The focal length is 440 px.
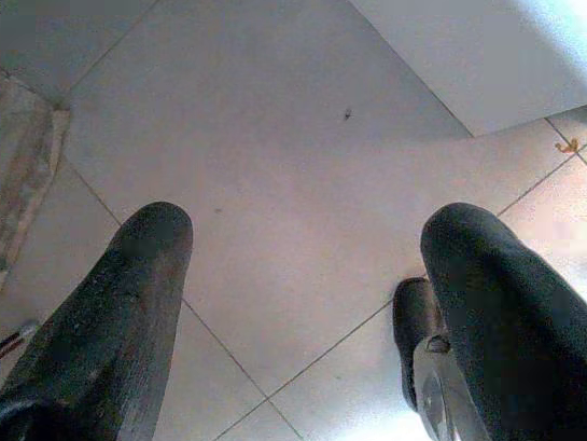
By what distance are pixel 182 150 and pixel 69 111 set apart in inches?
7.63

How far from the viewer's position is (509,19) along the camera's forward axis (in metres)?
0.324

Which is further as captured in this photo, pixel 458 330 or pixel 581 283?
pixel 581 283

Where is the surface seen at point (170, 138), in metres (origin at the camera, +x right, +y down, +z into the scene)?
(-0.186, -0.125, 0.652)

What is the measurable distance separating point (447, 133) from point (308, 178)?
20.3 centimetres

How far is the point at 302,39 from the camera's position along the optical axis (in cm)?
61.7

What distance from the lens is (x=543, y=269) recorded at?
76 mm

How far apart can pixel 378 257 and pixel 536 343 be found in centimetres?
57.3

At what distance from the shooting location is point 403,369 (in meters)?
0.621

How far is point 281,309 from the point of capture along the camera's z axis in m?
0.650

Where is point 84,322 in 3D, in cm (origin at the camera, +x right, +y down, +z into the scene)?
(-2.9, 1.4, 6.1)

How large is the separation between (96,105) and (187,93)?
150 mm

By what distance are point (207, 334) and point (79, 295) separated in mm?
627

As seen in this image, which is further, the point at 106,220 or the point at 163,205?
the point at 106,220

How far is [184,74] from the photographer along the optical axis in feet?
2.103

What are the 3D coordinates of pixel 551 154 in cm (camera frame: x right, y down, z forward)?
(35.4, -9.0, 60.2)

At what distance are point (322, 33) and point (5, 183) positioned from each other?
54.2cm

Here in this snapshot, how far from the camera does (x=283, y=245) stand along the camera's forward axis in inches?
25.31

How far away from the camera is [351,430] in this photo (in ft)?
2.152

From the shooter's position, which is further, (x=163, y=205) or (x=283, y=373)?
(x=283, y=373)

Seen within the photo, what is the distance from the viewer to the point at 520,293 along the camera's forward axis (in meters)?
0.071
